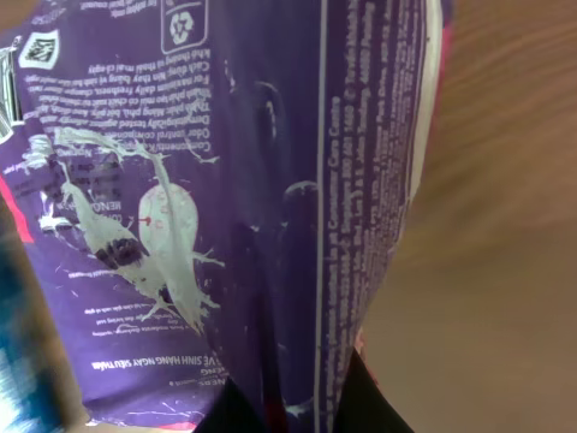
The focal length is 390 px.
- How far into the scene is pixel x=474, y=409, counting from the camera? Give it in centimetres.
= 24.6
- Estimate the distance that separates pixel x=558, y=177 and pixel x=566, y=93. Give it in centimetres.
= 5.8
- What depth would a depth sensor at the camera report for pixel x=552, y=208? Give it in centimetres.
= 25.5
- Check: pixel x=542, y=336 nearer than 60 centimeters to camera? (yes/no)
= Yes
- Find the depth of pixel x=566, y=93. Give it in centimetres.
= 26.0
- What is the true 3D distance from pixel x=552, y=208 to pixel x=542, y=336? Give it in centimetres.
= 8.3
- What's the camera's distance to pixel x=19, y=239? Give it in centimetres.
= 22.5
